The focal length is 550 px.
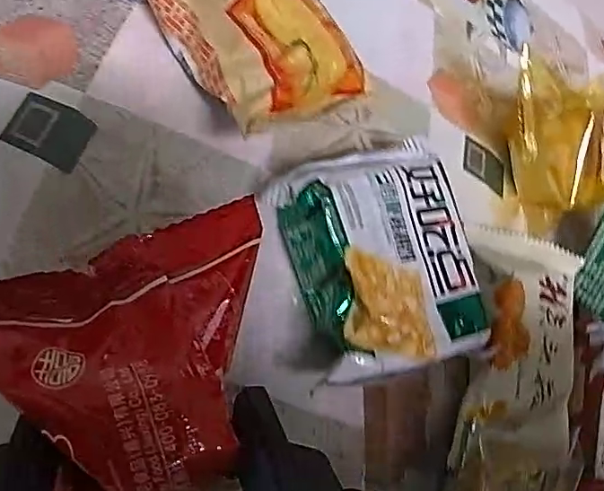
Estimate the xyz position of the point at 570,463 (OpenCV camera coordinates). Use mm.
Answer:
(103, 74, 173)

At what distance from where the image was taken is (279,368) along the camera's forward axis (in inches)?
6.20

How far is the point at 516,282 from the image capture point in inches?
7.37

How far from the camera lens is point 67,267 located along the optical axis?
13.9 cm

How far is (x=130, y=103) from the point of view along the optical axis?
0.163 m

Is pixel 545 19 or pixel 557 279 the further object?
pixel 545 19

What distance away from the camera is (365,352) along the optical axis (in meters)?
0.144

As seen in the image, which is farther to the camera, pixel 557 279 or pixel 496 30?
pixel 496 30

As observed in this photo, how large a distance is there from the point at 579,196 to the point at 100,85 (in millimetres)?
194

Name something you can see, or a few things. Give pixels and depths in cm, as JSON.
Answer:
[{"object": "crinkly red foil snack pouch", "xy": [118, 337], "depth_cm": 9.2}]

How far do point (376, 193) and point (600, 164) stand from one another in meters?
0.125

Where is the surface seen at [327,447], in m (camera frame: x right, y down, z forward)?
(0.010, 0.059, 0.157)

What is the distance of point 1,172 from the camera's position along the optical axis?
5.43 inches

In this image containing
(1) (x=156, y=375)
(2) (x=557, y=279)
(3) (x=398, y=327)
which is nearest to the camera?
(1) (x=156, y=375)

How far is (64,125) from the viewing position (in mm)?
151

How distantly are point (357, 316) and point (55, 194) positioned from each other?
90 mm

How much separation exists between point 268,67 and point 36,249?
83mm

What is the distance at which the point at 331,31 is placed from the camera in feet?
0.540
